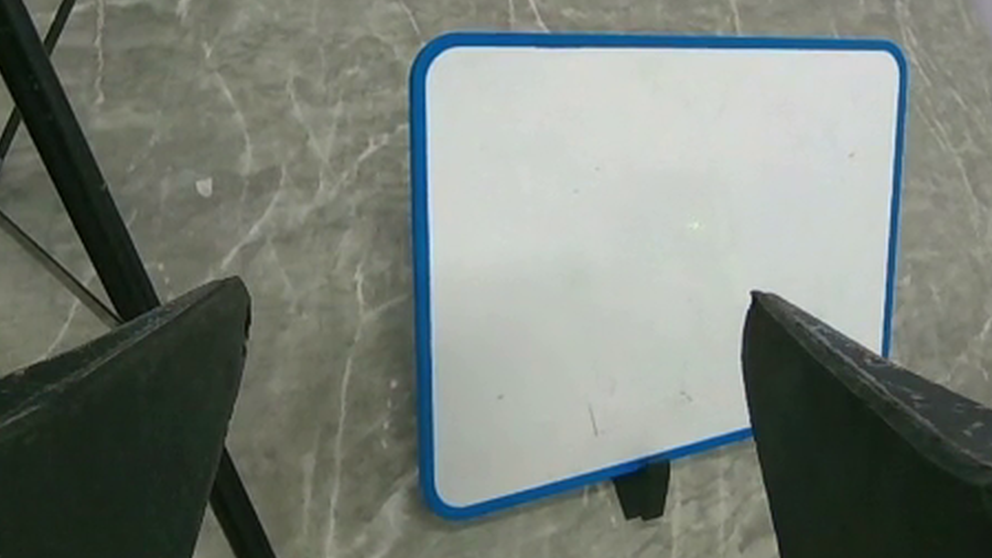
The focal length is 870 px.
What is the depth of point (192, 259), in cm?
40.7
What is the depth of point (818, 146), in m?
0.460
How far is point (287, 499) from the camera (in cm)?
37.2
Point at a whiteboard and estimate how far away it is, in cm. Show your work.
Position in the image: (616, 186)
Edges: (658, 38), (658, 457)
Size in pixels = 457 - 38 = 419 px
True size ≈ 20.6 cm
Distance = focal length * true size / size in pixels = 870 * 20.6 / 419 = 42.8 cm
